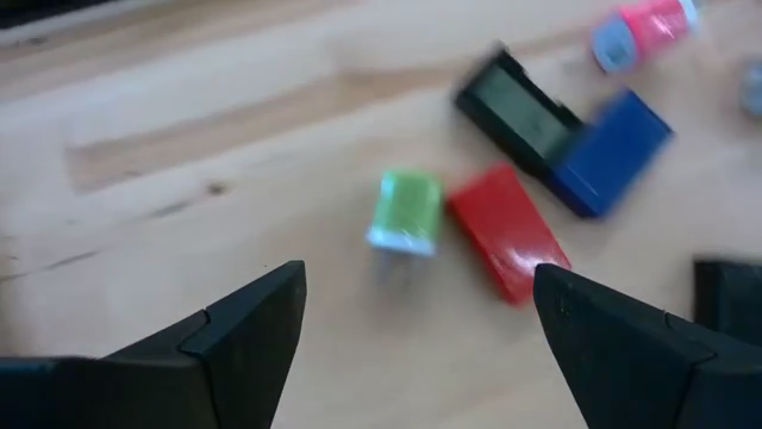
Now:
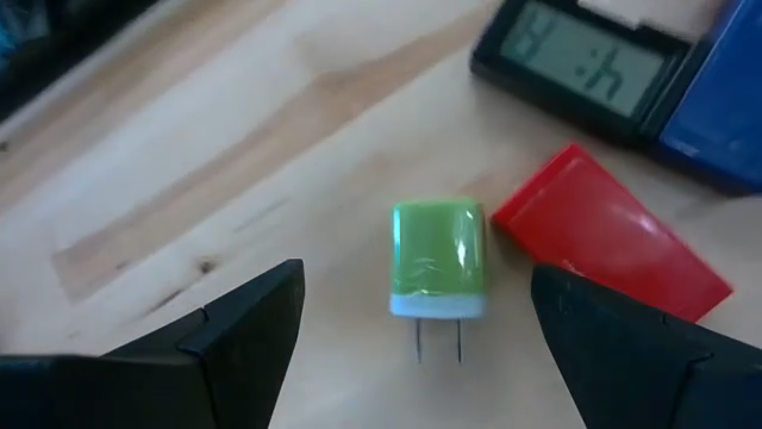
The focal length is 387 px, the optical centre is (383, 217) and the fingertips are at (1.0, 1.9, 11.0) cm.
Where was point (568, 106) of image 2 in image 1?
[509, 141]
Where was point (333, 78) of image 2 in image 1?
[352, 73]
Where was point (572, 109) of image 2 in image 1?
[511, 143]
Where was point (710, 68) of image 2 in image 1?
[589, 140]
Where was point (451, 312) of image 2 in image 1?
[418, 251]
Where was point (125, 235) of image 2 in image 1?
[141, 149]
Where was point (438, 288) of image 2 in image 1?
[411, 233]
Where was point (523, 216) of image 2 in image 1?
[467, 202]
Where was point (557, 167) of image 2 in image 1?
[494, 177]
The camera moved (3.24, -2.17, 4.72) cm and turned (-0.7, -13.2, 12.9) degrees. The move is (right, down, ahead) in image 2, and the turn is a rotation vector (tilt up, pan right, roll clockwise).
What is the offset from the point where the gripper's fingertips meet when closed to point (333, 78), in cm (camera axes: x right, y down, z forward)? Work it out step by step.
Match in image 1: (352, 73)
Lens distortion: small
With the camera's turn undone = (352, 73) rotated by (0.7, 13.2, -12.9) degrees = (409, 68)
Disparity in x = 409 - 333 = 76 px
Pixels from centre = 409 - 383 = 26 px
Depth = (focal length * move right - pixels from centre * move ahead) / disparity = (387 * 3.24 - 26 * 4.72) / 76 = (1253.88 - 122.72) / 76 = 1131.16 / 76 = 14.9 cm
Right of the camera = (x - centre x) * depth / focal length = (333 - 383) * 14.9 / 387 = -1.9 cm
Down from the camera = (y - centre y) * depth / focal length = (78 - 217) * 14.9 / 387 = -5.4 cm
Offset = (right, down, depth) - fingertips = (-1.9, -5.4, 14.9) - (1.0, 1.9, 11.0) = (-2.9, -7.3, 3.9) cm
Is that point where the fingertips would close? no
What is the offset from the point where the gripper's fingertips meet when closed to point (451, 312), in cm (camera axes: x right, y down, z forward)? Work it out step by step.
Match in image 1: (418, 251)
Lens distortion: small
With the camera's turn undone = (418, 251) rotated by (0.7, 13.2, -12.9) degrees = (517, 228)
Disparity in y = 228 - 312 = -84 px
Pixels from centre = 228 - 217 = 11 px
Depth = (focal length * move down - pixels from centre * move ahead) / disparity = (387 * (-2.17) - 11 * 4.72) / (-84) = (-839.79 - 51.92) / (-84) = -891.71 / (-84) = 10.6 cm
Right of the camera = (x - centre x) * depth / focal length = (451 - 383) * 10.6 / 387 = 1.9 cm
Down from the camera = (y - centre y) * depth / focal length = (312 - 217) * 10.6 / 387 = 2.6 cm
Offset = (right, down, depth) - fingertips = (1.9, 2.6, 10.6) - (1.0, 1.9, 11.0) = (0.9, 0.7, -0.4) cm
Is that point where the fingertips would close? yes
